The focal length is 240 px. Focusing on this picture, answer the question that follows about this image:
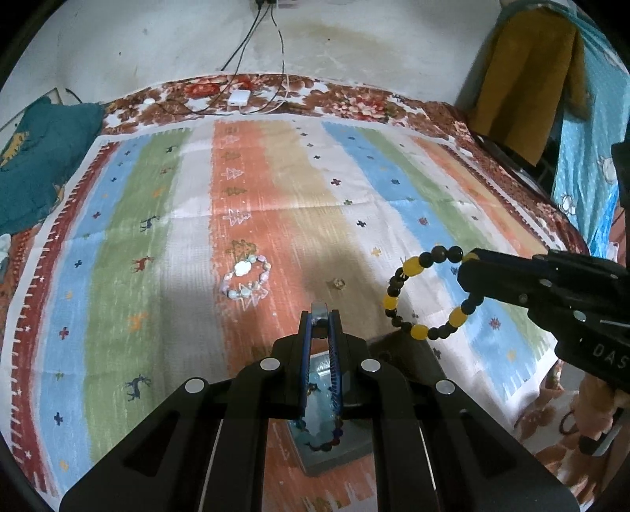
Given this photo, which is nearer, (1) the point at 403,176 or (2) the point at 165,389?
(2) the point at 165,389

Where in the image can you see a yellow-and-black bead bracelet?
[427,294]

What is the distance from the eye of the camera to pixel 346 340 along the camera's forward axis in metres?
0.10

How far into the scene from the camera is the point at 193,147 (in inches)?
17.96

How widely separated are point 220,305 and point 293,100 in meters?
0.77

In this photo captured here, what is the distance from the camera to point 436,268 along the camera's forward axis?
35.3 centimetres

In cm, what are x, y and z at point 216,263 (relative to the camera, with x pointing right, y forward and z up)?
(-12.9, 28.5, -0.4)

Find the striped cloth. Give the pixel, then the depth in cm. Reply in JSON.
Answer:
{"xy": [276, 189], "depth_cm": 40.5}

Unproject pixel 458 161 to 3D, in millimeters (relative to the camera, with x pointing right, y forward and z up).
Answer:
(530, 761, 377)

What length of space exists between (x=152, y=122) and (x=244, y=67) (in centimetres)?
44.6

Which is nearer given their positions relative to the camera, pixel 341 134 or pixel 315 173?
pixel 315 173

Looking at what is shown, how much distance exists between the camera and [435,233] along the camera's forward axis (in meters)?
0.42

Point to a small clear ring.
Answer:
[338, 282]

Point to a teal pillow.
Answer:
(36, 166)

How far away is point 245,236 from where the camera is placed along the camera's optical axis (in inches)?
12.69

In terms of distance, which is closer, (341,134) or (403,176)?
(403,176)

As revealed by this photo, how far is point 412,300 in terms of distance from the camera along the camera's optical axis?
304 mm

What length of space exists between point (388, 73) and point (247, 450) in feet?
4.21

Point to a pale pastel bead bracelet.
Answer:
(246,278)

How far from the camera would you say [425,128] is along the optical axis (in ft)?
2.85

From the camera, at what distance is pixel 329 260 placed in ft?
1.07

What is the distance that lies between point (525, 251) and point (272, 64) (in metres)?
1.10

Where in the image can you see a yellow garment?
[528,79]
